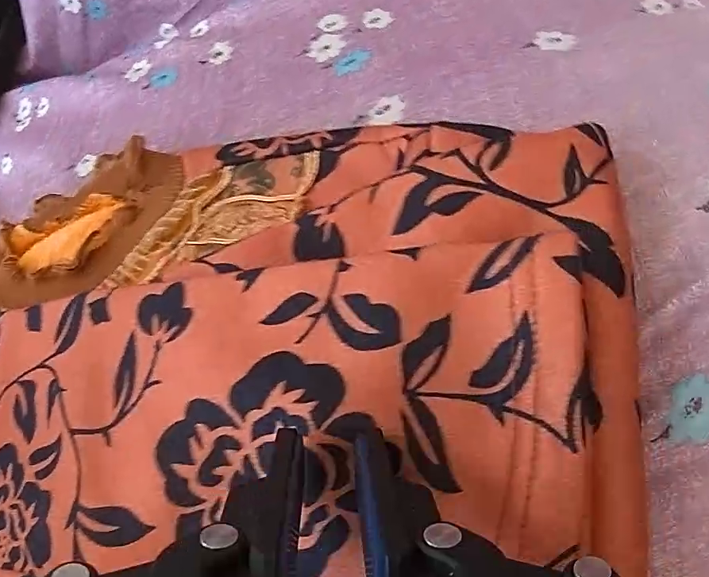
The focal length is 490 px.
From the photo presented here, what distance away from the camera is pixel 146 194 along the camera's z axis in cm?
23.1

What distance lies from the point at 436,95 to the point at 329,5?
0.13 metres

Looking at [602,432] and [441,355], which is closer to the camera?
[602,432]

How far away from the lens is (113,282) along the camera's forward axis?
206mm

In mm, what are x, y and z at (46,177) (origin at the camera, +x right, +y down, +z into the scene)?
(-220, -83, 295)

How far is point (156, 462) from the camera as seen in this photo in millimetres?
142

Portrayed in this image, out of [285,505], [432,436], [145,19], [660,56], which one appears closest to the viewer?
[285,505]

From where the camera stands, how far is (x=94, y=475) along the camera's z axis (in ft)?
0.47

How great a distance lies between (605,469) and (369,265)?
0.286 feet

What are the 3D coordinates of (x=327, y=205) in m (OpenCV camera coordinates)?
(-0.010, -0.031, 0.180)

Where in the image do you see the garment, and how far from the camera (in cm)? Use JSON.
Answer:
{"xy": [235, 373], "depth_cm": 14.8}

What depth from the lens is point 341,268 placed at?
14.9 centimetres

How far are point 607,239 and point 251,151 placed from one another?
0.16 metres

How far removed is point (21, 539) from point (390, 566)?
15.5 cm

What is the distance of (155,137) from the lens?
10.68 inches

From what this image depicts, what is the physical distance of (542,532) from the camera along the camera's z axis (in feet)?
0.31

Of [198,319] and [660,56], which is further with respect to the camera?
[660,56]

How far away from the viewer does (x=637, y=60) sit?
19.7 cm
